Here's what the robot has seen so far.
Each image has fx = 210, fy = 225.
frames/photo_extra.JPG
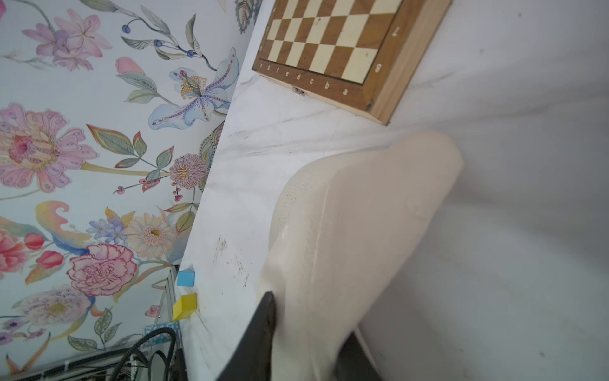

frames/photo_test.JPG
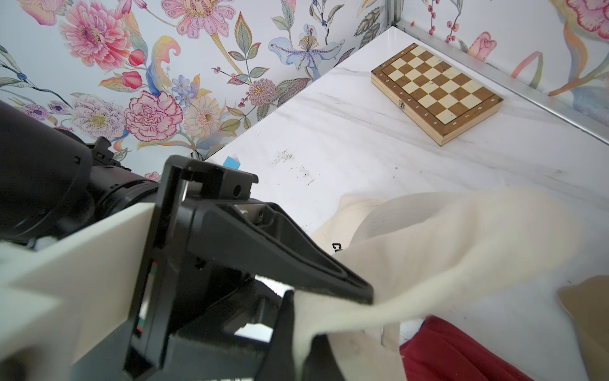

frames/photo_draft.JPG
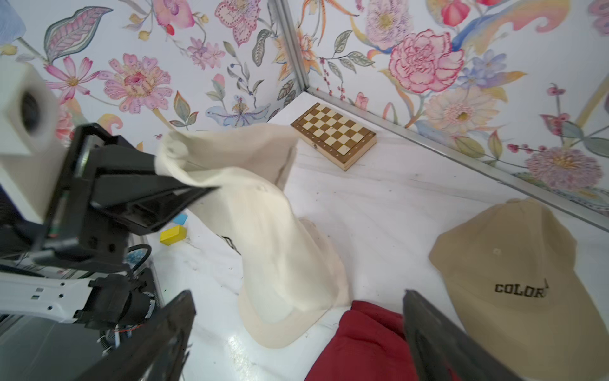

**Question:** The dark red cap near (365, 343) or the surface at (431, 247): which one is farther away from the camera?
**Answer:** The surface at (431, 247)

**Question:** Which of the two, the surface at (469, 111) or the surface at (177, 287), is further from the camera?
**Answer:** The surface at (177, 287)

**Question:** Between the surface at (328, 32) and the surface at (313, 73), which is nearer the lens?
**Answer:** The surface at (328, 32)

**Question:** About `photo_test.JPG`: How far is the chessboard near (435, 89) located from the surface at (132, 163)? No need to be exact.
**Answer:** 83cm

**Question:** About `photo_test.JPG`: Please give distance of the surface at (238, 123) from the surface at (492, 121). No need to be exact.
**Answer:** 65cm

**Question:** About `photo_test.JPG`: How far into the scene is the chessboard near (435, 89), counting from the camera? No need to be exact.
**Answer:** 44cm

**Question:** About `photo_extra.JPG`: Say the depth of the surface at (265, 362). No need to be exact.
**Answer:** 7cm

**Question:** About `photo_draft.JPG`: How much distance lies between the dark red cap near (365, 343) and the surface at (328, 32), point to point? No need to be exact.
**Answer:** 67cm

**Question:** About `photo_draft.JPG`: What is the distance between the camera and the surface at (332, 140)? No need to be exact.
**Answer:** 58cm

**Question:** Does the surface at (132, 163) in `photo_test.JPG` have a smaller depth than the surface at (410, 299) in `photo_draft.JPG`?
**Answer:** No

